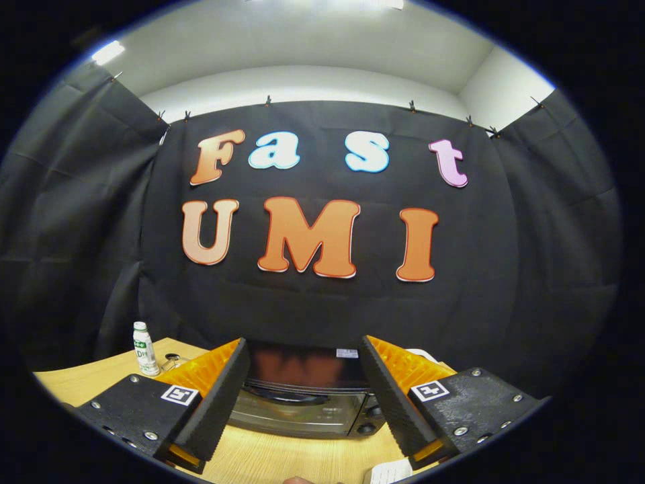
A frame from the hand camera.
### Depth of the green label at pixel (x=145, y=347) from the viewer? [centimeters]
32.6 cm

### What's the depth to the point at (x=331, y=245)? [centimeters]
72.3 cm

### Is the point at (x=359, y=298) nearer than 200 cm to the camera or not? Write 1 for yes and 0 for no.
1

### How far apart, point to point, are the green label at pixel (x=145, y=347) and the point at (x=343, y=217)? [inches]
29.0 in

